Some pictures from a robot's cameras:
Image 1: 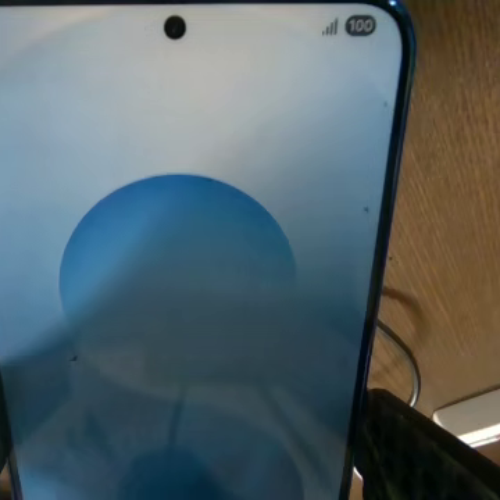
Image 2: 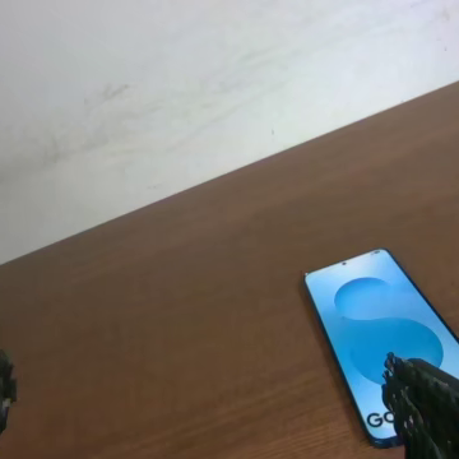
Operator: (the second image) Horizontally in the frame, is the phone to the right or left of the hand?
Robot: Right.
